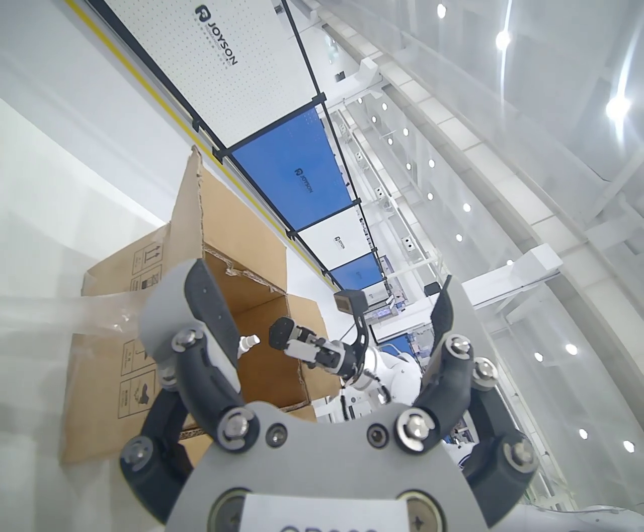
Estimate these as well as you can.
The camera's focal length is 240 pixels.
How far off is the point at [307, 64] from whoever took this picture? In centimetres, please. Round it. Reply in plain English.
The point at [307, 64] has a depth from the camera of 193 centimetres.

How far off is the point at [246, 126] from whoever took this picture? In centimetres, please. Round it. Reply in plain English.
The point at [246, 126] has a depth from the camera of 221 centimetres.

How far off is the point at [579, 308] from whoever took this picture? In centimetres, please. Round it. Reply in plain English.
The point at [579, 308] has a depth from the camera of 405 centimetres.

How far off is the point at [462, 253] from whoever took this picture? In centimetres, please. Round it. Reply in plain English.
The point at [462, 253] has a depth from the camera of 637 centimetres.

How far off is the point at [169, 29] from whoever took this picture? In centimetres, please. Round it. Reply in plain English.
The point at [169, 29] has a depth from the camera of 152 centimetres.

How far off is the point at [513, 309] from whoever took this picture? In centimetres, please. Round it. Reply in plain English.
The point at [513, 309] has a depth from the camera of 571 centimetres.

